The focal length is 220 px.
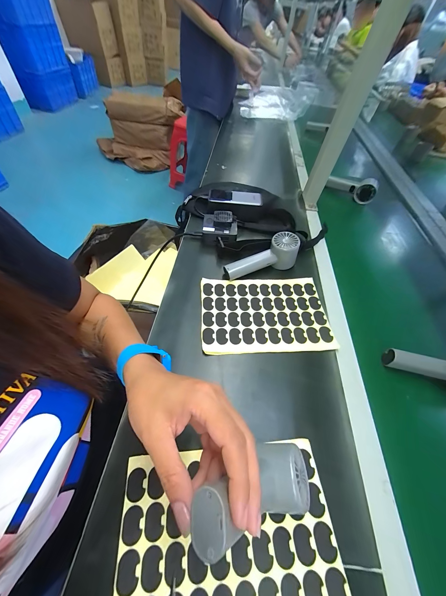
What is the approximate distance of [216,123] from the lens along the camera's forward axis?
101.2 cm

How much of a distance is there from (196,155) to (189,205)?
32.87 inches

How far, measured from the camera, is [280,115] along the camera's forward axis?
3.523 ft

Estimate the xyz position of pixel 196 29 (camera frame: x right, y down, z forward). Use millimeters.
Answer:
(-114, -1140, 930)

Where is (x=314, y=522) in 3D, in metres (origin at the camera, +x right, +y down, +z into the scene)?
(0.098, 0.241, 0.235)

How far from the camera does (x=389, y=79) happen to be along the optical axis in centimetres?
185.6

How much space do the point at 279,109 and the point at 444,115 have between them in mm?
817

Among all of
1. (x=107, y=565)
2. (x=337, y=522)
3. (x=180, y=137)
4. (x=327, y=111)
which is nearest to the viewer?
(x=107, y=565)

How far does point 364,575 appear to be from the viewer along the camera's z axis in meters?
0.216

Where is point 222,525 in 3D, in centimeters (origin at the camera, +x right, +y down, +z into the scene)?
(0.0, 13.1, 12.6)

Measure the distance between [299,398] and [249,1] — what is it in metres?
2.822

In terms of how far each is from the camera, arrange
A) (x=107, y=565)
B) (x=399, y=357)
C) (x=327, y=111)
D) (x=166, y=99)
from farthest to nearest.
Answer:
(x=166, y=99), (x=327, y=111), (x=399, y=357), (x=107, y=565)

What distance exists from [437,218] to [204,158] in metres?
1.035

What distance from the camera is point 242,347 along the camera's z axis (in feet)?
1.157

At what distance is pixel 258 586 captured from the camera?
208mm

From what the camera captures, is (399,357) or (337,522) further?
(399,357)

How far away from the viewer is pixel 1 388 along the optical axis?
0.521 ft

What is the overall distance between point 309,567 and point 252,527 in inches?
6.43

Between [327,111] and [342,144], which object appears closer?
[342,144]

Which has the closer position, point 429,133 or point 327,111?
point 429,133

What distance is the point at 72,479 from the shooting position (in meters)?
0.234

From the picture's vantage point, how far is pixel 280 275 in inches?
17.74

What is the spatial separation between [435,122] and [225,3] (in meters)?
1.111
